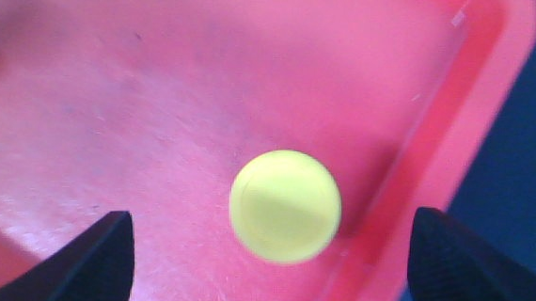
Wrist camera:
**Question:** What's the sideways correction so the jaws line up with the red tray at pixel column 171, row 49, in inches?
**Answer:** 2.2 inches to the left

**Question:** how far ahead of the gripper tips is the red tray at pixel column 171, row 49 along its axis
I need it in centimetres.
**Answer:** 15.7 centimetres

